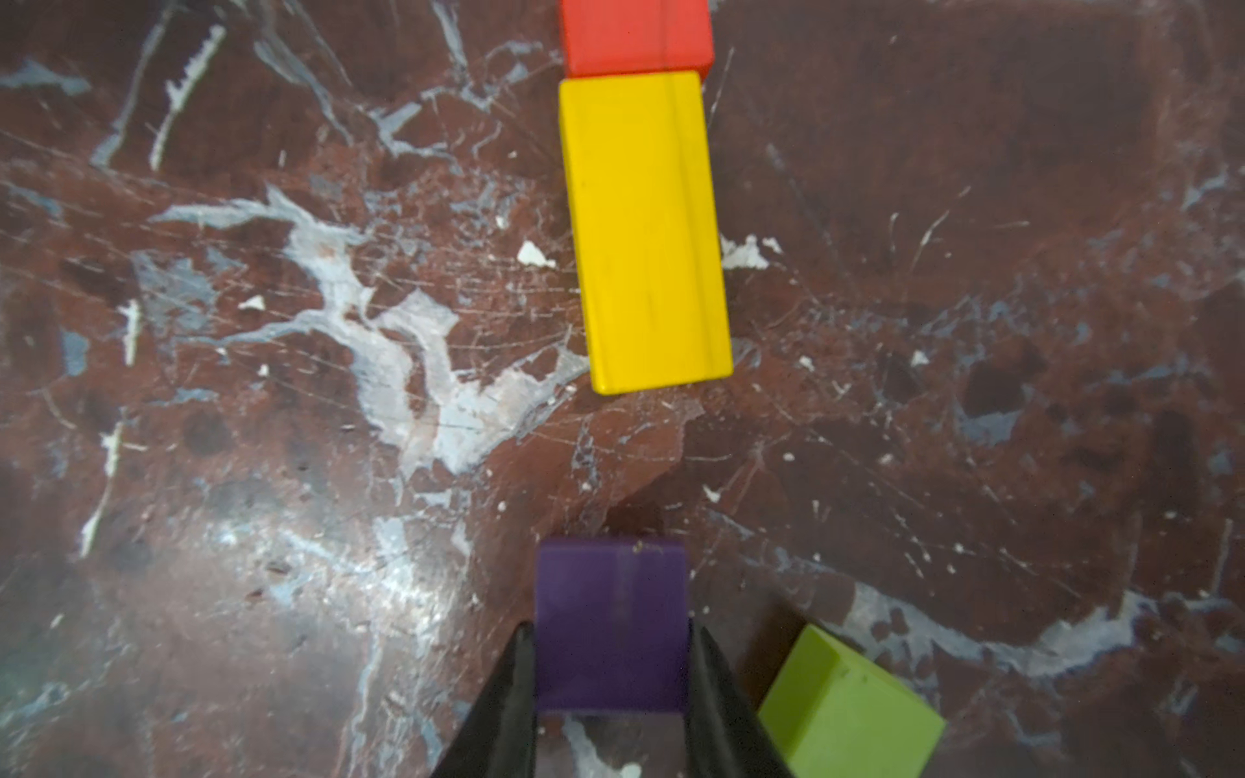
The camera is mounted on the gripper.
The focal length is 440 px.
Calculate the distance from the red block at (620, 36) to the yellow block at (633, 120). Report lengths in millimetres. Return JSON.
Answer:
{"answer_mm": 15}
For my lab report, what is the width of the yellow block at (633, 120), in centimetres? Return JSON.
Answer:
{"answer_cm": 2.9}
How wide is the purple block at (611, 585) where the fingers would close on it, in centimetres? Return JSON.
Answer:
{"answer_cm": 3.0}
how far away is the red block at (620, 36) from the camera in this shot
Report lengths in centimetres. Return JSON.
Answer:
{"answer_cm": 8.8}
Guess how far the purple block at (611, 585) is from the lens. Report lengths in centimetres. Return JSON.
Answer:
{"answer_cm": 8.8}
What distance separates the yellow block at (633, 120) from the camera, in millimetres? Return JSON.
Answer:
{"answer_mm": 88}
